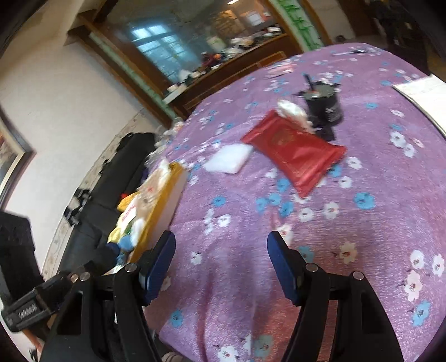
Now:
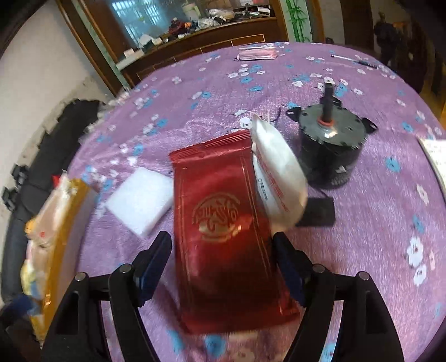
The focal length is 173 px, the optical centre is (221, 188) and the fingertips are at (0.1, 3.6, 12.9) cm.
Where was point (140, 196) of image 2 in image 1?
[230, 155]
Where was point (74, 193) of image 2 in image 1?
[173, 169]
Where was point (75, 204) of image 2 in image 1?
[174, 176]
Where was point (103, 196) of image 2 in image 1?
[194, 173]
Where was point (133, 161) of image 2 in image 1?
[217, 145]
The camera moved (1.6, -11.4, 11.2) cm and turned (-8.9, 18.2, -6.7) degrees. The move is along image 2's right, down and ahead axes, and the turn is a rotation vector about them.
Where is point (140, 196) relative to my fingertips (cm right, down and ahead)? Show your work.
Match in image 1: (230, 155)
Lens distortion: small
Corrected for the turn = (230, 155) rotated by (8.9, -18.2, 6.7) degrees = (179, 122)
Shift in y = 122 - 196 = -74 px
Pixels from centre = 122 - 188 = -66 px
Depth = (focal length × move down - pixels from centre × move ahead) / shift = (173 × (-11.4) - (-66) × 11.2) / (-74) = (-1972.2 - (-739.2)) / (-74) = -1233 / (-74) = 16.7 cm
Right of the camera ≈ -8.3 cm
Down from the camera ≈ 0.8 cm
Offset = (right, down, depth) - fingertips = (-8.3, 0.8, 16.7) - (0.1, 3.6, 12.9) = (-8.4, -2.8, 3.8) cm
Is that point where the fingertips would close? no
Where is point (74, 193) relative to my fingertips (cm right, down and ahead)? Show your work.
Match in image 1: (173, 169)
Lens distortion: significant, but it mostly cancels in the depth
Corrected for the turn = (173, 169) rotated by (8.9, -18.2, 6.7) degrees = (107, 125)
Shift in y = 125 - 193 = -68 px
Pixels from centre = 125 - 188 = -63 px
Depth = (focal length × move down - pixels from centre × move ahead) / shift = (173 × (-11.4) - (-63) × 11.2) / (-68) = (-1972.2 - (-705.6)) / (-68) = -1266.6 / (-68) = 18.6 cm
Right of the camera ≈ -21.7 cm
Down from the camera ≈ 0.6 cm
Offset = (right, down, depth) - fingertips = (-21.7, 0.6, 18.6) - (0.1, 3.6, 12.9) = (-21.8, -3.0, 5.7) cm
Is that point where the fingertips would close? no
